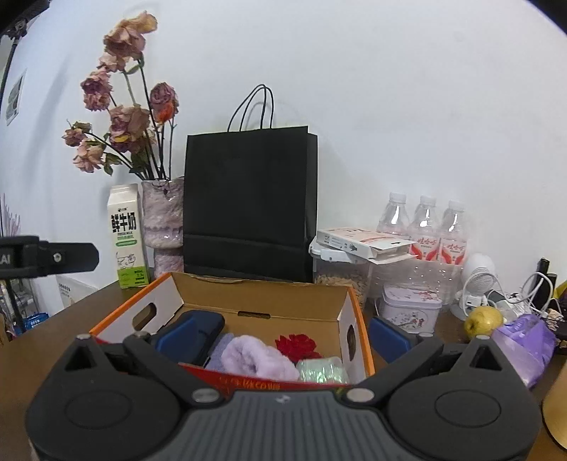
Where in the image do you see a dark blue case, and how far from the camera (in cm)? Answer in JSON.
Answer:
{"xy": [208, 321], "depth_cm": 36.1}

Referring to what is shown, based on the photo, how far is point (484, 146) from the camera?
387mm

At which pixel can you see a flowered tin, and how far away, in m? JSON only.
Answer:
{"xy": [411, 309], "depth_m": 0.391}

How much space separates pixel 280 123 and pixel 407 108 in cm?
26.4

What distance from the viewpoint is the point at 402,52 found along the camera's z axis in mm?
378

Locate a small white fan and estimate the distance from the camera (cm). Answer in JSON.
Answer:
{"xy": [478, 284], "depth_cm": 40.5}

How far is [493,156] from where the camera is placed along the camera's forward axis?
386 mm

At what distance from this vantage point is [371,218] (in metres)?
0.504

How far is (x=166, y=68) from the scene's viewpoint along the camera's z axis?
0.519 m

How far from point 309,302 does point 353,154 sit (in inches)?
11.61

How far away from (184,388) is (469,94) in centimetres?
62.5

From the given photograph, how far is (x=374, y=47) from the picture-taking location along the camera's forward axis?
39.2 cm

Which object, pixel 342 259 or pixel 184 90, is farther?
pixel 184 90

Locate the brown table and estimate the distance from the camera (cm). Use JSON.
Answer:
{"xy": [63, 319], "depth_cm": 37.1}

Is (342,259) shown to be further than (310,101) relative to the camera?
No

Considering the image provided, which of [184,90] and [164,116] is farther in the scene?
[184,90]

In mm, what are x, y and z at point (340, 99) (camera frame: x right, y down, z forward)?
(111, -312, 450)

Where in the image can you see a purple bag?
(525, 340)

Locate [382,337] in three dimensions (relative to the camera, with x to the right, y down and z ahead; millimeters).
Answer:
(46, 38, 115)

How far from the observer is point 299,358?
29.2 centimetres

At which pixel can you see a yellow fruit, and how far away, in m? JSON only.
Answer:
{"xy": [484, 319], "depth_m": 0.323}

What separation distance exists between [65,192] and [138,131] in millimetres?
712

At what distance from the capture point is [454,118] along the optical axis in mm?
392
